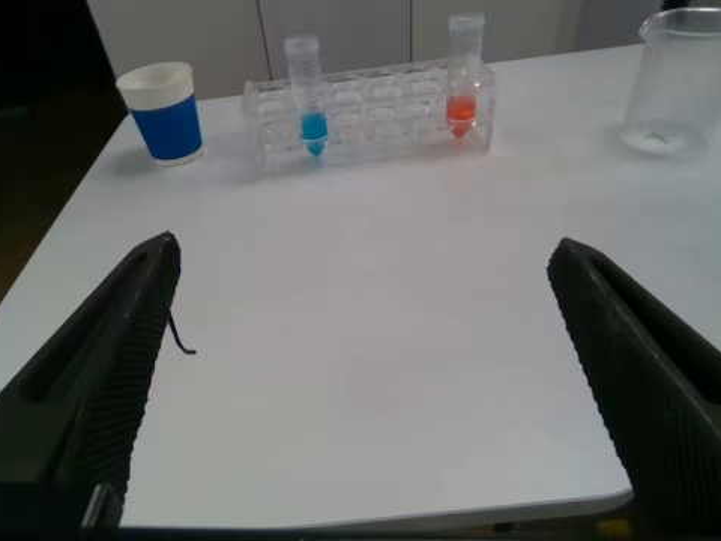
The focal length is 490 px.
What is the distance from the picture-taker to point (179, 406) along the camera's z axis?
0.947 feet

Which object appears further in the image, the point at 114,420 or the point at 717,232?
the point at 717,232

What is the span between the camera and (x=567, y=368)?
11.66 inches

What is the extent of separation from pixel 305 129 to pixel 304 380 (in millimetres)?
268

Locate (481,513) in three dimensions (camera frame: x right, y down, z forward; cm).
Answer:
(5.8, 11.7, 23.9)

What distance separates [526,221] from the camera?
40.3 cm

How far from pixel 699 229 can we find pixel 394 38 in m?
1.14

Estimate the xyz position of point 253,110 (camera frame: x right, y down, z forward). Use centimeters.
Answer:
(-10.5, -15.5, 46.3)

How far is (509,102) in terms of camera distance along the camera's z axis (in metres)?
0.57

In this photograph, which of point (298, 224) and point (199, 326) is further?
point (298, 224)

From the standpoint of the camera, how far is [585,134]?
506 mm

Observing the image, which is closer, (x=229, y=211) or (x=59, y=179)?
(x=229, y=211)

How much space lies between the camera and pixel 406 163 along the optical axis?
48.6 centimetres

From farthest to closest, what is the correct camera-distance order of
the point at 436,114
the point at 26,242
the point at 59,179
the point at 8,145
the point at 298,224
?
the point at 8,145 → the point at 59,179 → the point at 26,242 → the point at 436,114 → the point at 298,224

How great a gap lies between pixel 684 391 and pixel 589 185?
0.40m

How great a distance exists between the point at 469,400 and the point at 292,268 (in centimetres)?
16.7

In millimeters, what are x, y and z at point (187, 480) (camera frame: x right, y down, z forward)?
(-94, 113, 255)

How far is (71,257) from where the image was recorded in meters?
0.41

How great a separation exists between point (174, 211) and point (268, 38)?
1.02 metres

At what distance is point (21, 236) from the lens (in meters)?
1.83

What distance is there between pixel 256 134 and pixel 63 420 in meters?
0.43

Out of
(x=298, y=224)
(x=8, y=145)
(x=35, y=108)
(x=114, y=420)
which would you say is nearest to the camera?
(x=114, y=420)

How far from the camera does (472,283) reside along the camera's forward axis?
1.160ft
